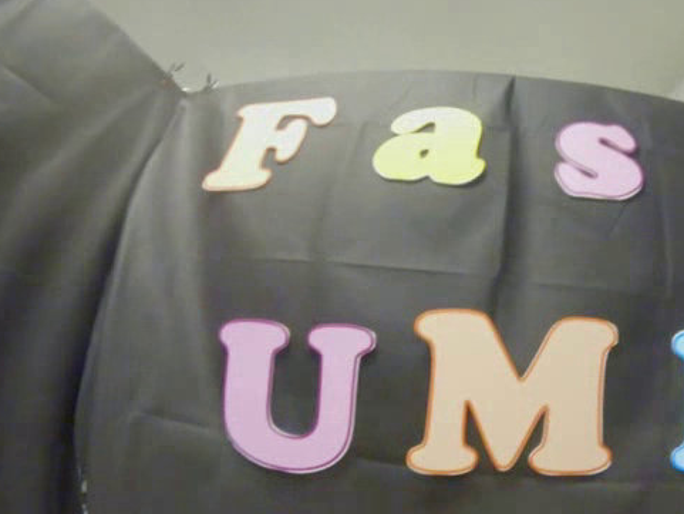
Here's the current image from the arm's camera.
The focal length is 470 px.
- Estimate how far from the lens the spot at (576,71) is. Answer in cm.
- 241.4 cm
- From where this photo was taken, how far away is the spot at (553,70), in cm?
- 244.6 cm
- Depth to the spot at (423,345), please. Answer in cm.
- 76.0 cm
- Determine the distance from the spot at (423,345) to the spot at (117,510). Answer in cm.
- 73.2 cm
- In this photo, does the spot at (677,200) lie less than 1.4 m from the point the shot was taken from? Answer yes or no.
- yes
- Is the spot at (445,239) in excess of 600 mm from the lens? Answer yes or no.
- yes
